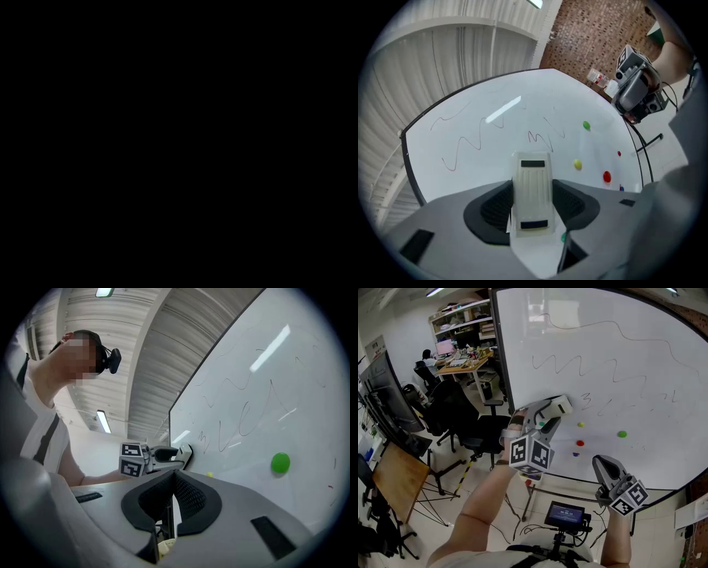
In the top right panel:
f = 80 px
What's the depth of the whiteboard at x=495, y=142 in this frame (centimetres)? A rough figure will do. 16
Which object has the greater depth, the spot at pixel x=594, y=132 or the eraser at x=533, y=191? spot at pixel x=594, y=132
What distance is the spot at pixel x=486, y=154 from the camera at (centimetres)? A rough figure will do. 14
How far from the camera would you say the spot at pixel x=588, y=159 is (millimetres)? 182
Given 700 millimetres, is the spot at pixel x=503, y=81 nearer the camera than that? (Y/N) Y
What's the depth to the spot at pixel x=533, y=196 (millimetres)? 96
